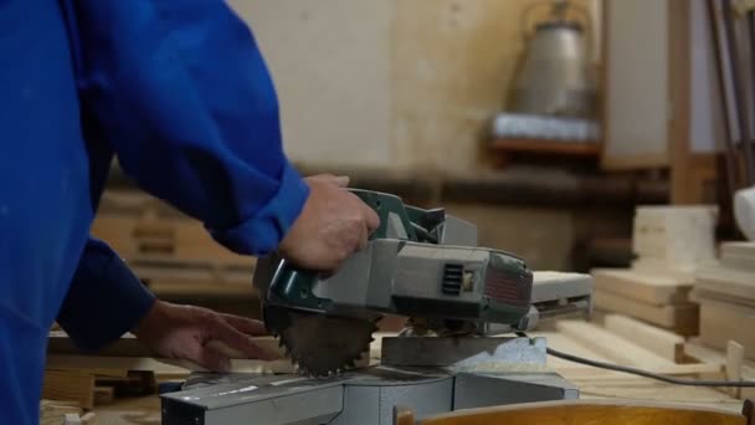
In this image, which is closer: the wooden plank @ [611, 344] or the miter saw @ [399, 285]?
The miter saw
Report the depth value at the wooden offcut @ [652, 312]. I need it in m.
2.55 meters
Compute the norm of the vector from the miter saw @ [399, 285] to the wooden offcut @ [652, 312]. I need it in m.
0.95 meters
